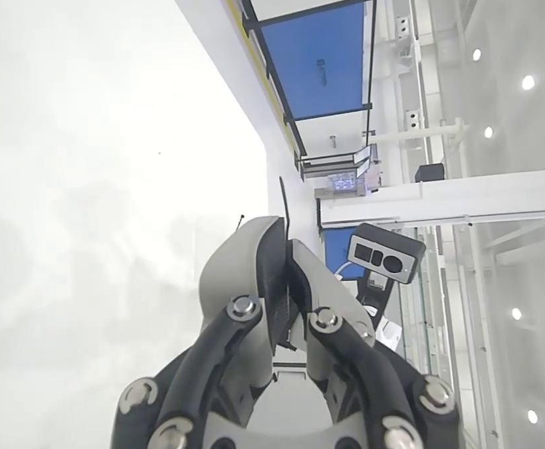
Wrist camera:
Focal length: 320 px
Does the camera see pixel (506, 309) at a greater distance than pixel (436, 269)?

No.

Would you say pixel (462, 271) is behind pixel (299, 142), depth-wise, from the camera's view?

Yes.

i need the depth for pixel (193, 232)
Use meters. Digits only.

0.41

What's the depth of pixel (431, 139) in this frame? Use meters. Digits only.

4.64

How far do you reckon pixel (436, 269) is from pixel (431, 139)? Use meters. Digits only.

2.10

Give me the depth of pixel (373, 235). Use meters. Digits only.

0.27

Using depth, how far is pixel (373, 235) from pixel (193, 232)? Use meters. Digits only.

0.25

